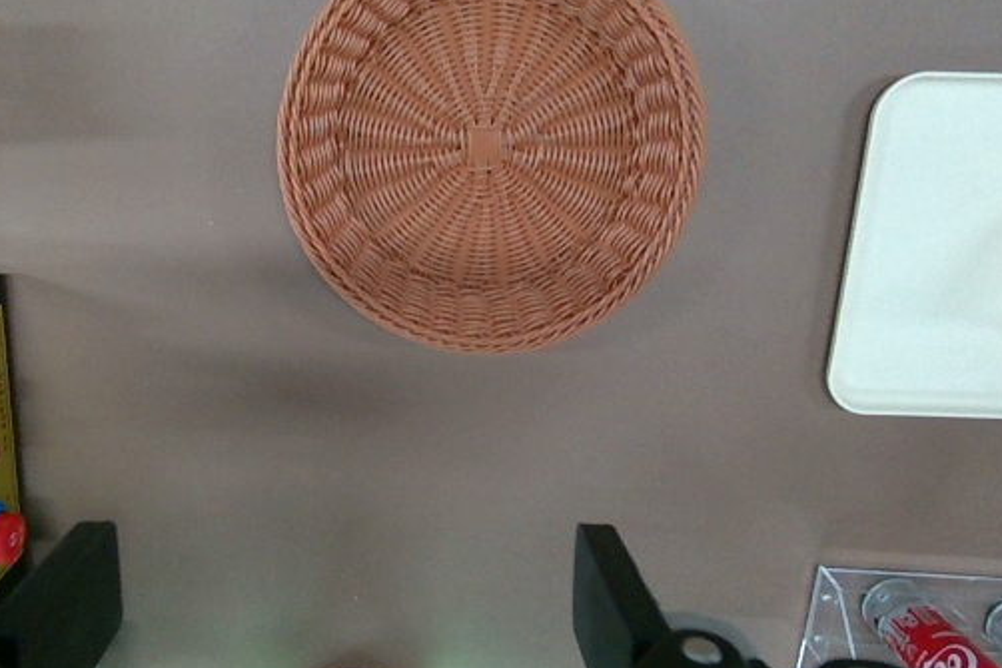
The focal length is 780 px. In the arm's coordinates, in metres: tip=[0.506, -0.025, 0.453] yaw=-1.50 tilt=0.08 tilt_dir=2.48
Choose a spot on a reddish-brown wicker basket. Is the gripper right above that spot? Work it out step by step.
Reddish-brown wicker basket: at (496, 122)
Going straight down, the gripper lands at: (422, 226)
Error right in the picture ~ 0.055 m
Error up in the picture ~ 0.077 m
Picture right, in the arm's axes = (cos(yaw), sin(yaw)) = (cos(-1.50), sin(-1.50)) = (0.071, -0.997)
Picture up, in the arm's axes = (-sin(yaw), cos(yaw)) = (0.997, 0.071)
Move = error right * picture right + error up * picture up = 0.055 * (0.071, -0.997) + 0.077 * (0.997, 0.071) = (0.081, -0.049) m
Target = tip + move = (0.506, -0.025) + (0.081, -0.049) = (0.587, -0.074) m
Length of the move = sqrt(0.081**2 + (-0.049)**2) = 0.095 m
Lined up (within 0.02 m)? 0.095 >= 0.02, so no
